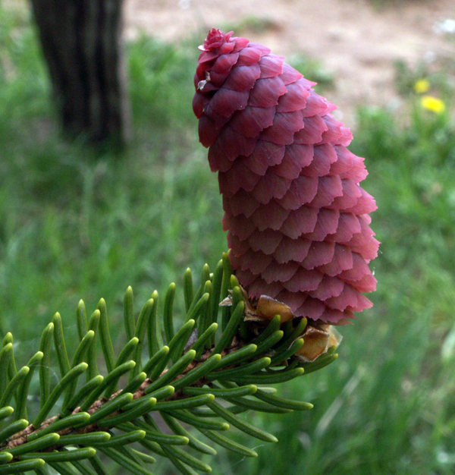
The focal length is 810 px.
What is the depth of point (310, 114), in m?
0.135
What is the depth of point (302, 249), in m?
0.139
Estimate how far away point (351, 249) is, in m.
0.143
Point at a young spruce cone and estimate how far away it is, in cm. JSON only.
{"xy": [284, 181], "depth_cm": 13.5}
